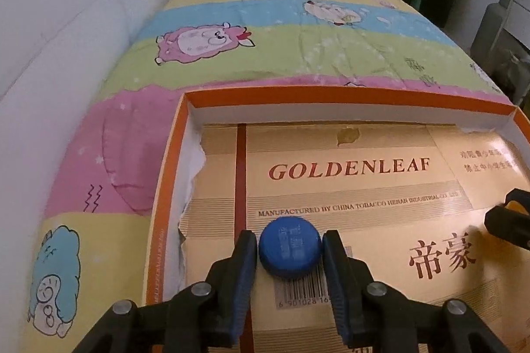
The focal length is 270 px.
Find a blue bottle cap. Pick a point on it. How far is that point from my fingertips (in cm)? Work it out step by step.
Where the fingertips would meet: pixel (290, 238), depth ~ 13.1 cm
Blue bottle cap: pixel (290, 243), depth ~ 11.4 cm
Ahead = object depth - fingertip depth = 11.4 - 13.1 = -1.7 cm
Right of the fingertips ~ 0.0 cm
Down from the fingertips ~ -0.2 cm
Distance = sqrt(ahead**2 + right**2 + down**2) = sqrt((-1.7)**2 + 0.0**2 + (-0.2)**2) = 1.7 cm
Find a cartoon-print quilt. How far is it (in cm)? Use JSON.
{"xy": [283, 35], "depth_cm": 28.6}
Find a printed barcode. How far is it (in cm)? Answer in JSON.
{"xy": [310, 290], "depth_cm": 11.5}
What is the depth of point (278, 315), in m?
0.11
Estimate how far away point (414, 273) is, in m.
0.12
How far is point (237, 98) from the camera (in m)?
0.17
